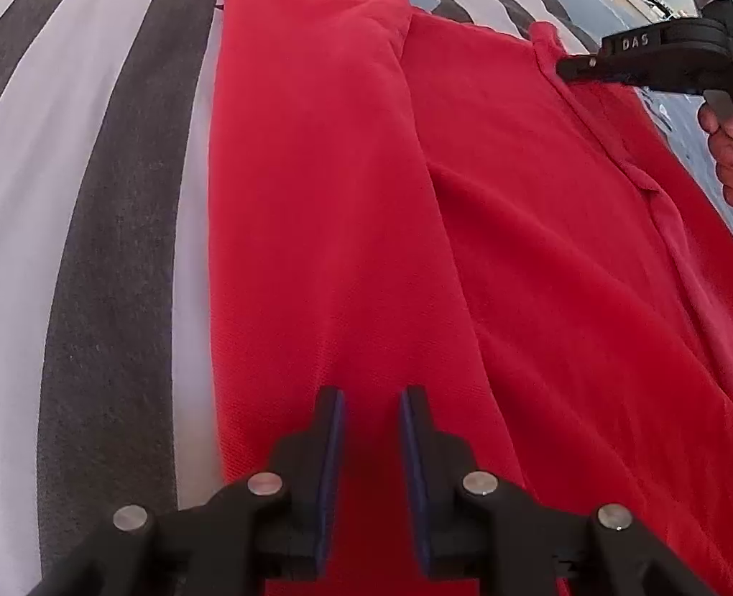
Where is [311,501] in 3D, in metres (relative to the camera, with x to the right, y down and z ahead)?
(-0.010, 0.037, 0.073)

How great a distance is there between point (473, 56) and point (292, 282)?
0.634 feet

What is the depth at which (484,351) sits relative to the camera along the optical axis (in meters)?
0.140

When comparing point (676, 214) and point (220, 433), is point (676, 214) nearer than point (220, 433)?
No

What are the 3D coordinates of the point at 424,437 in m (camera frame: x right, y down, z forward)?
(0.013, 0.031, 0.093)

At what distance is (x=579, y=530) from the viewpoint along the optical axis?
0.217 ft

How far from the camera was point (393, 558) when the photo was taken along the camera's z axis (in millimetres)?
99

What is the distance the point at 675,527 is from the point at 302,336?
0.168 meters

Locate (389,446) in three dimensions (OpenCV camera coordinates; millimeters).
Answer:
(6, 39, 112)

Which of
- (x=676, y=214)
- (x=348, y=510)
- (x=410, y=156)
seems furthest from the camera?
(x=676, y=214)

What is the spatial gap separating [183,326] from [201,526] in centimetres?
6.9

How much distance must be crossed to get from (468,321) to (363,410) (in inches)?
1.66

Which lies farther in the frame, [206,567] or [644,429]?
[644,429]

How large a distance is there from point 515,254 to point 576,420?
0.066 metres

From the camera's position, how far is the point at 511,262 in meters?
0.162

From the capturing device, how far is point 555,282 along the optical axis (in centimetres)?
16.3

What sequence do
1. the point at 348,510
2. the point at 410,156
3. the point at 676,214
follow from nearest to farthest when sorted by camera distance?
the point at 348,510, the point at 410,156, the point at 676,214

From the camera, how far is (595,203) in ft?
0.669

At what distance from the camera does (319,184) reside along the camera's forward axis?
0.141m

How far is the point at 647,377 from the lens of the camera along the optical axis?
159 mm

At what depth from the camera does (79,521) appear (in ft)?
0.283

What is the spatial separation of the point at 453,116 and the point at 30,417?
0.209 meters

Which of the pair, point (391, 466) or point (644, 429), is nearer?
point (391, 466)
